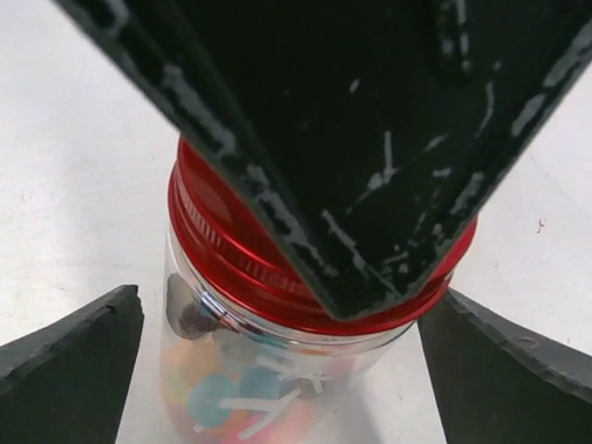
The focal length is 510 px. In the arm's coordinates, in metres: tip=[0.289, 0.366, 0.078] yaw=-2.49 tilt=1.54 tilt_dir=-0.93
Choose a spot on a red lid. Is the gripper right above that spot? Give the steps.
Red lid: at (228, 244)
Going straight down, the gripper lands at: (250, 381)
Gap right in the image ≈ -0.020 m
Gap up in the image ≈ -0.025 m, ignoring height (the point only appears above the landing spot because of the viewpoint)
Image right, in the arm's axes = (cos(yaw), sin(yaw)) = (cos(-2.49), sin(-2.49)) = (-0.795, -0.606)
Image up, in the arm's axes = (-sin(yaw), cos(yaw)) = (0.606, -0.795)
Move = gap right × image right + gap up × image up = -0.020 × (-0.795, -0.606) + (-0.025) × (0.606, -0.795) = (0.001, 0.032) m
Goal = tip + move = (0.289, 0.366) + (0.001, 0.032) = (0.290, 0.398) m
Distance to move = √(0.001² + 0.032²) = 0.032 m
Lined up (within 0.02 m)? 0.032 ≥ 0.02, so no
